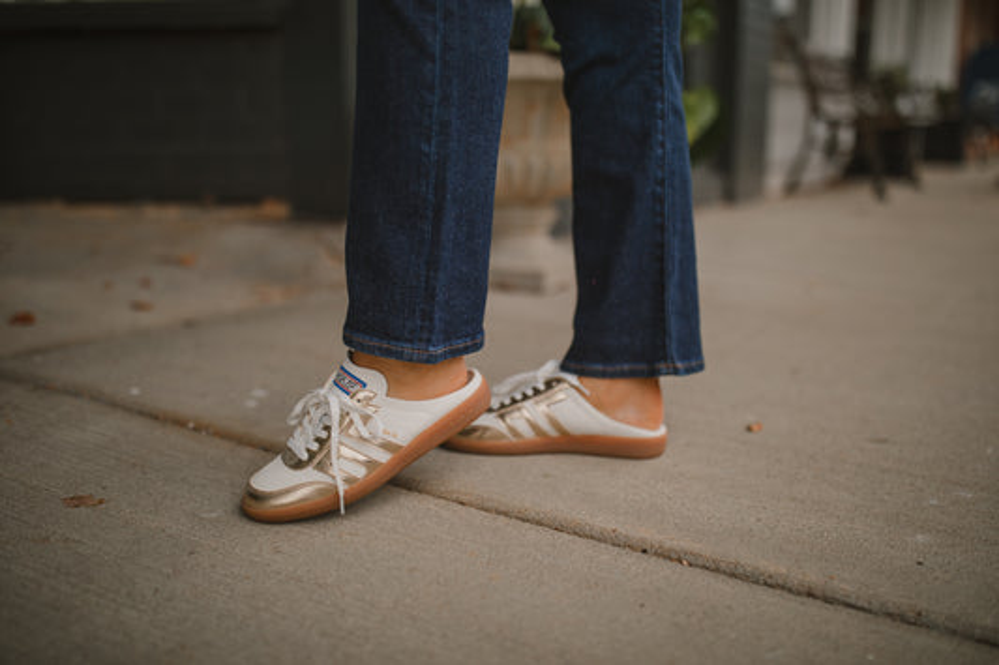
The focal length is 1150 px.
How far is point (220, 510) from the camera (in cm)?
104.3
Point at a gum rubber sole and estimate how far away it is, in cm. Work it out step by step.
Location: (383, 471)
Opposite edges: (261, 521), (488, 407)
Span in pixels = sqrt((488 - 261)^2 + (521 - 407)^2) = 254 px
Real span ≈ 23.7 cm
Depth = focal length * real span / span in pixels = 1150 * 23.7 / 254 = 107.3 cm
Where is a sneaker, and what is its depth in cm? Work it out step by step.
Location: (355, 443)
Opposite edges: (242, 501), (480, 377)
Span in pixels = sqrt((480 - 242)^2 + (501 - 377)^2) = 268 px
Real span ≈ 24.3 cm
Depth = focal length * real span / span in pixels = 1150 * 24.3 / 268 = 104.3 cm
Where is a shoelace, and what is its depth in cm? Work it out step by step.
Location: (323, 416)
Opposite edges: (317, 388), (343, 512)
Span in pixels = sqrt((343 - 317)^2 + (512 - 388)^2) = 127 px
Real span ≈ 11.5 cm
Depth = focal length * real span / span in pixels = 1150 * 11.5 / 127 = 104.1 cm
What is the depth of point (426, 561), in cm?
96.6
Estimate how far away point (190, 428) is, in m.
1.243
